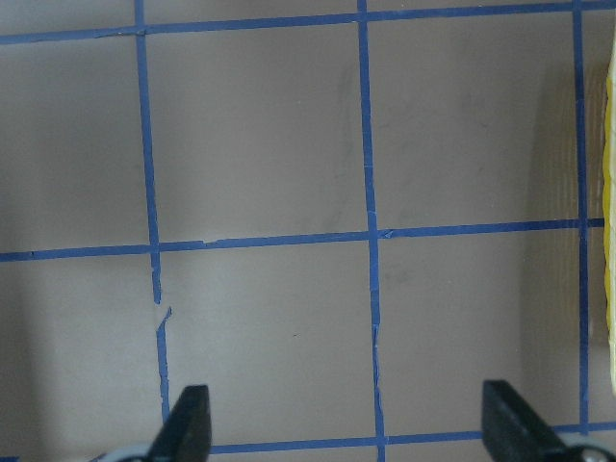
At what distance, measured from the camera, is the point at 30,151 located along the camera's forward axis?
1.589ft

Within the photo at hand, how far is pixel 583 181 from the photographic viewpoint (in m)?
0.495

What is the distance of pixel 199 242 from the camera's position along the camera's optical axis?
0.496m

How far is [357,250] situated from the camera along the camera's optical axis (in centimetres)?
49.9

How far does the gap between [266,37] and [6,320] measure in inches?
16.93

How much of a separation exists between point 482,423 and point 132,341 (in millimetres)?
447

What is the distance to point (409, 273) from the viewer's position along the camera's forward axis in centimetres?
50.1

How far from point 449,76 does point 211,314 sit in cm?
37.3

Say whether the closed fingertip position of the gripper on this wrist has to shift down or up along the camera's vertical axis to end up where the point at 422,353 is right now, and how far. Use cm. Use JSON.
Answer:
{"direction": "down", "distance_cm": 8.3}

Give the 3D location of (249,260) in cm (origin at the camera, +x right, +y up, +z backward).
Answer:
(-7.2, -3.6, -49.8)

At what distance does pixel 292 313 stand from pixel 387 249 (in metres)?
0.129

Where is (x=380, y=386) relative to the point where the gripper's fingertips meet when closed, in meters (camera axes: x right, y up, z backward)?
(0.066, -0.121, -0.350)

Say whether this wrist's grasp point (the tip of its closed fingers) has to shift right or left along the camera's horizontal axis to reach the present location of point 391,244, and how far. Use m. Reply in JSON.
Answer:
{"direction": "right", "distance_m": 0.076}

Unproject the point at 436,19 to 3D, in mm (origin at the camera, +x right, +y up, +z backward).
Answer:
(133, 226, -482)

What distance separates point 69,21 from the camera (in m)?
0.475

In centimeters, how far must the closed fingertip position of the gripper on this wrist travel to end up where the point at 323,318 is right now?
34.6

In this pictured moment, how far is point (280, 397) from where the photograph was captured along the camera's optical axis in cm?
50.9

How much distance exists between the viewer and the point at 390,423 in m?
0.512

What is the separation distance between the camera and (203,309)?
1.646 ft

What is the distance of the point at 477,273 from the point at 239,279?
0.269 m

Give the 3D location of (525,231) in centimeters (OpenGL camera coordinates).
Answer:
(23.7, -0.4, -49.9)

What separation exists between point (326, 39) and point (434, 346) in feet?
1.188
